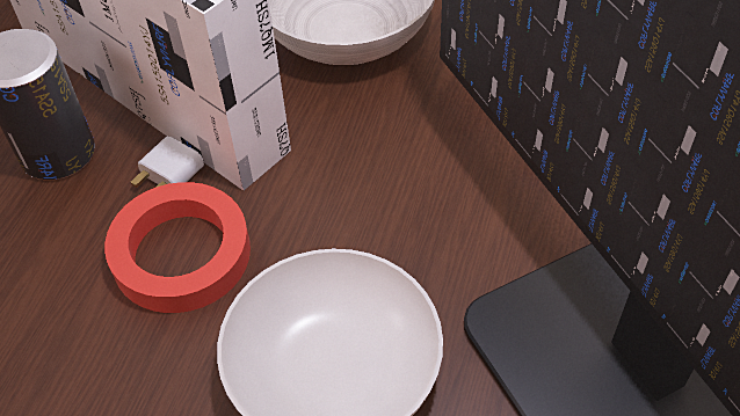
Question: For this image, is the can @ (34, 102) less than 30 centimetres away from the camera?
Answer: Nope

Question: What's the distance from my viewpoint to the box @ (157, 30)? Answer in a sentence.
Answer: The distance between the camera and the box @ (157, 30) comes out to 71.1 centimetres.

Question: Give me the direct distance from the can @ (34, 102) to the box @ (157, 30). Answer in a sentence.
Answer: The can @ (34, 102) and the box @ (157, 30) sit about 11.8 centimetres from each other.

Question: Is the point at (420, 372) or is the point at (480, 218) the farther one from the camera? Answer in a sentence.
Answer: Out of the point at (420, 372) and the point at (480, 218), the one further from the camera is the point at (480, 218).

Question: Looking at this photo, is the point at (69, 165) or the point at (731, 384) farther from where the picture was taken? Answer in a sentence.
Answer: Seen from the camera, of the point at (69, 165) and the point at (731, 384) the further one is the point at (69, 165).

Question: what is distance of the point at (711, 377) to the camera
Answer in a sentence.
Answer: The distance from the camera to the point at (711, 377) is 56.1 centimetres.

